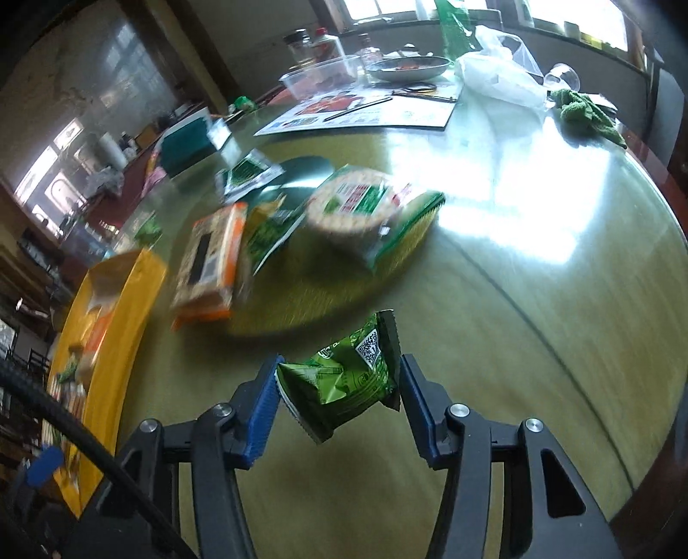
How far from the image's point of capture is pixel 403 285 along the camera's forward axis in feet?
0.60

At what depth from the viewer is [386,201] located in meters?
0.17

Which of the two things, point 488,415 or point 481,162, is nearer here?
point 488,415

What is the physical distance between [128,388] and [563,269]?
437 mm

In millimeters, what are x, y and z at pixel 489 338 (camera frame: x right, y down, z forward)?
(91, 29, 144)

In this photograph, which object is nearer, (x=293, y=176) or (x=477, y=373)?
(x=477, y=373)

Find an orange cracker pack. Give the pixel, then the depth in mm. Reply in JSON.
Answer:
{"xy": [211, 262], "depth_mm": 193}

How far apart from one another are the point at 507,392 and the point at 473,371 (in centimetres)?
2.6

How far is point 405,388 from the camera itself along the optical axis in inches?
3.61

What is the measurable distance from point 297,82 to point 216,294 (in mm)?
495

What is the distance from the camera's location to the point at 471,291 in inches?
6.40

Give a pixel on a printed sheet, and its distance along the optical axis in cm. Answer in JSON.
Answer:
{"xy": [366, 112], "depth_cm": 30.9}

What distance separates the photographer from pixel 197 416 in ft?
0.59

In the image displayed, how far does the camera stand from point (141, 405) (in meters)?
0.20

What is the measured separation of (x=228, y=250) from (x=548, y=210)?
27.2 centimetres

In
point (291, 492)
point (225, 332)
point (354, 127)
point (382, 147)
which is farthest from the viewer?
point (354, 127)

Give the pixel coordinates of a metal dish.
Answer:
(409,67)

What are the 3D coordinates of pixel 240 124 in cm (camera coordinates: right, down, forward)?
(-23.3, -38.6, 49.5)

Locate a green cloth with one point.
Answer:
[581,112]

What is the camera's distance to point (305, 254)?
20.4 centimetres

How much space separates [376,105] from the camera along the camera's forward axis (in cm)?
31.7

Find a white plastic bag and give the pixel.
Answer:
(499, 82)

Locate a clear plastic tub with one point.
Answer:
(323, 75)
